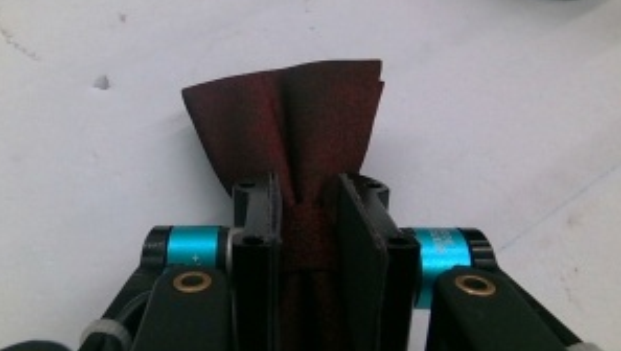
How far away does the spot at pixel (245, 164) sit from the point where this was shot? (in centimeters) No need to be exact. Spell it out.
eleven centimetres
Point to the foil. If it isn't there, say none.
none
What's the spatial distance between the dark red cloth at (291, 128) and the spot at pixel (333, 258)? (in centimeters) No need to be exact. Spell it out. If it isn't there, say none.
four centimetres
